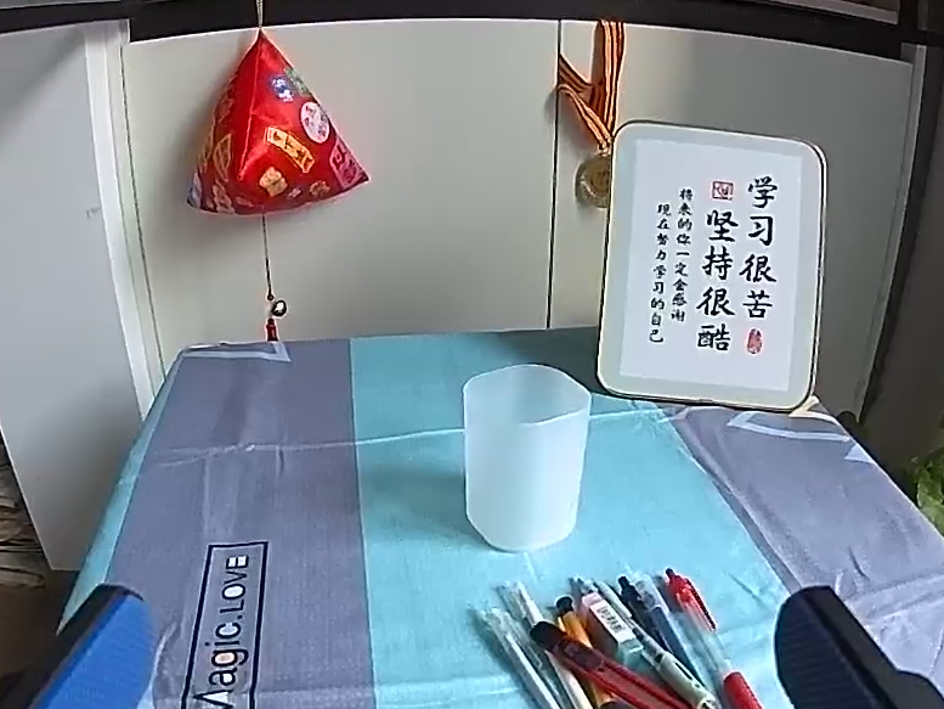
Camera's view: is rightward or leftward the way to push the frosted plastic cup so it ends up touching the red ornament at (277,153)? leftward
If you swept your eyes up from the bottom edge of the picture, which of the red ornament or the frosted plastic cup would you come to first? the frosted plastic cup
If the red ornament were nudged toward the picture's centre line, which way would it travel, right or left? right
